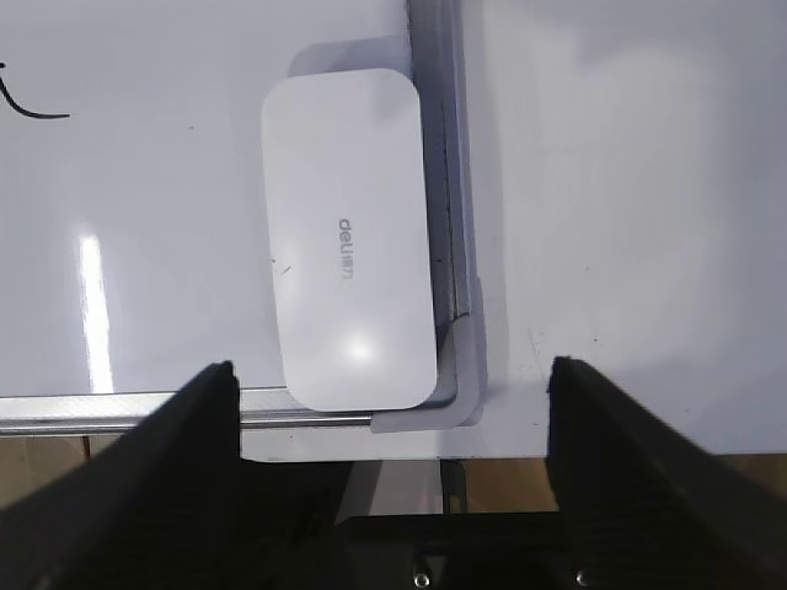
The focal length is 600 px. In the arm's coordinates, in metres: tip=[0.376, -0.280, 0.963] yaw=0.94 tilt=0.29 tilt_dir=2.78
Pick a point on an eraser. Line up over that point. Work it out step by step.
Eraser: at (347, 289)
Where the gripper would land: (406, 300)
Offset right in the picture ≈ -0.023 m
Offset up in the picture ≈ 0.004 m
Picture right, in the arm's axes = (cos(yaw), sin(yaw)) = (cos(0.94), sin(0.94)) = (0.590, 0.808)
Picture up, in the arm's axes = (-sin(yaw), cos(yaw)) = (-0.808, 0.590)
Move = offset right · picture right + offset up · picture up = -0.023 · (0.590, 0.808) + 0.004 · (-0.808, 0.590) = (-0.017, -0.016) m
Goal = tip + move = (0.376, -0.280) + (-0.017, -0.016) = (0.359, -0.296) m
Length of the move = √((-0.017)² + (-0.016)²) = 0.023 m
Lined up before the move (within 0.02 m)? 0.023 ≥ 0.02, so no
